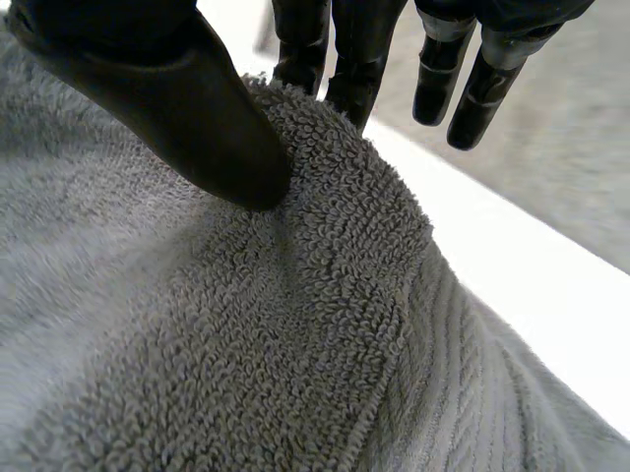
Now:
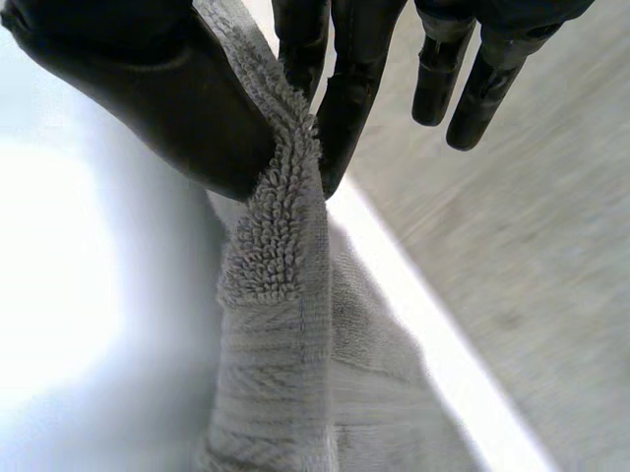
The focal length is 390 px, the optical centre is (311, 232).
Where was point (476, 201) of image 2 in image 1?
[549, 95]
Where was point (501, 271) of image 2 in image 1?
[611, 163]
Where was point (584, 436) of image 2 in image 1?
out of view
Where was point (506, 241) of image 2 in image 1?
[605, 126]
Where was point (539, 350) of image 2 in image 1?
out of view
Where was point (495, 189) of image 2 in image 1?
[569, 72]
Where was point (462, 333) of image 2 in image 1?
[585, 248]
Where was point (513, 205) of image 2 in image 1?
[600, 81]
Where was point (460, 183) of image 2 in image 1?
[521, 83]
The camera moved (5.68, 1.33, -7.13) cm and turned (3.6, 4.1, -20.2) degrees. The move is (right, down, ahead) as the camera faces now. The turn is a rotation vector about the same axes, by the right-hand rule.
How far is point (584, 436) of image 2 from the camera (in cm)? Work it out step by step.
In image 1: out of view, so can't triangulate
Estimated depth ≈ 48.1 cm
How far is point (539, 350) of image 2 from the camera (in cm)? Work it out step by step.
In image 1: out of view, so can't triangulate
Estimated depth ≈ 52.5 cm
